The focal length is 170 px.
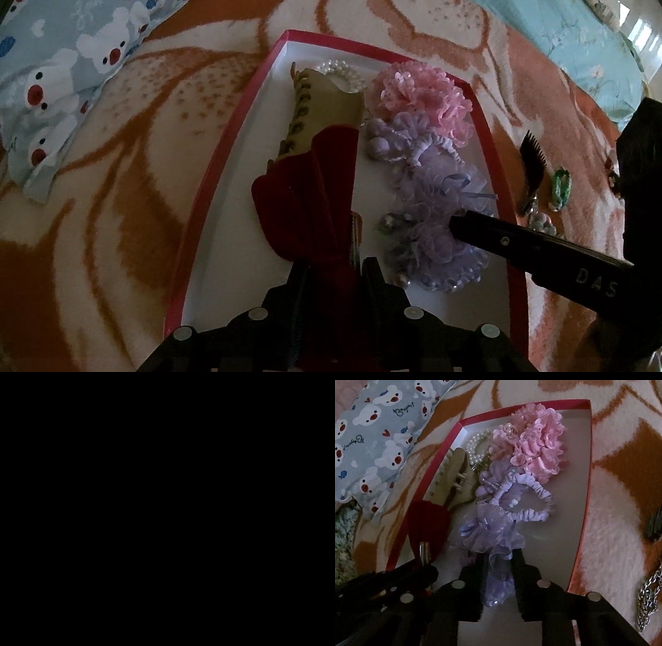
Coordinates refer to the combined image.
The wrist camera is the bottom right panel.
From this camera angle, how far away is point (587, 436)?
0.146 metres

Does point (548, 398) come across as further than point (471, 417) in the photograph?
No

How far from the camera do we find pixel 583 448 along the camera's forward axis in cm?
14.4

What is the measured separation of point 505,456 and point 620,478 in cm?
11.4

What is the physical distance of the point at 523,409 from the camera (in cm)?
16.6

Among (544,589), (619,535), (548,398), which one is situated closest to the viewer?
(544,589)

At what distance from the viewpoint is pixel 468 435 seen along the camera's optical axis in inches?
10.03

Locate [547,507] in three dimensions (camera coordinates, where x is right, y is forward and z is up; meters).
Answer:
(0.041, 0.139, 0.004)

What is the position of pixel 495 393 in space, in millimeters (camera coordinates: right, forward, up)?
(-6, 278, 234)

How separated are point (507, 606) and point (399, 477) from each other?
14.24 inches

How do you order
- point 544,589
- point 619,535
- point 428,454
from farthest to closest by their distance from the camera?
point 428,454 → point 619,535 → point 544,589

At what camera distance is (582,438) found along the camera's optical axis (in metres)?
0.148

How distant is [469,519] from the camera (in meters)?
0.135

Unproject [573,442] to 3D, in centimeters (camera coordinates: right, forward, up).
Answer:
(7.8, 15.4, 7.2)

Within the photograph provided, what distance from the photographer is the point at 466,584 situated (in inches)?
3.26

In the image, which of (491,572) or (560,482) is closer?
(491,572)

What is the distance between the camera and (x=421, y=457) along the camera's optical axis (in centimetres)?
32.2

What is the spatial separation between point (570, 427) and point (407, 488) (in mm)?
298

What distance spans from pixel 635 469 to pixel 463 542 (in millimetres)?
172

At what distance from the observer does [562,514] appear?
5.34 inches

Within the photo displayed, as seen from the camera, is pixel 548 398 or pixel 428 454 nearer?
pixel 548 398

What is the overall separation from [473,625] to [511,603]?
0.046 meters

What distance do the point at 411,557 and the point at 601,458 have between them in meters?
0.257
